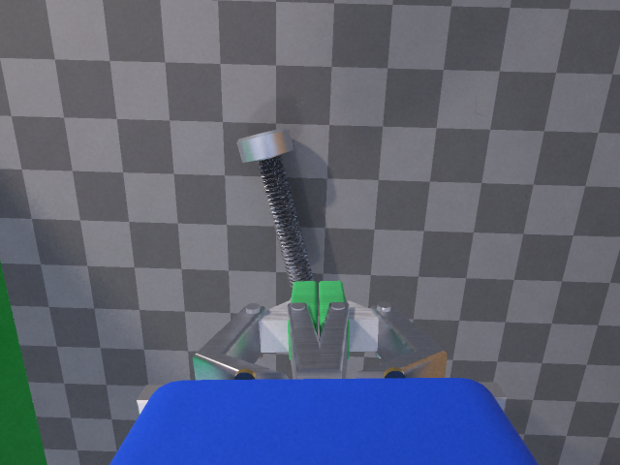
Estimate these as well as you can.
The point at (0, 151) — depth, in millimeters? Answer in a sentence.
The point at (0, 151) lies at roughly 223 millimetres from the camera.
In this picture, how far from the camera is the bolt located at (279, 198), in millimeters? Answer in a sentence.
Measured from the camera, the bolt located at (279, 198) is 207 millimetres away.
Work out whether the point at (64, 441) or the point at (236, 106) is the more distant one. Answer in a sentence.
Out of the point at (64, 441) and the point at (236, 106), the one further from the camera is the point at (64, 441).
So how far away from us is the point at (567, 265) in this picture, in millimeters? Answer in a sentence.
Along the camera's viewing axis, the point at (567, 265) is 238 millimetres out.
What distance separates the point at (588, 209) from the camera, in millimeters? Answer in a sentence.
The distance from the camera to the point at (588, 209) comes out to 227 millimetres.
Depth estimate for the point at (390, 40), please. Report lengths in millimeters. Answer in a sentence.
The depth at the point at (390, 40) is 202 millimetres.
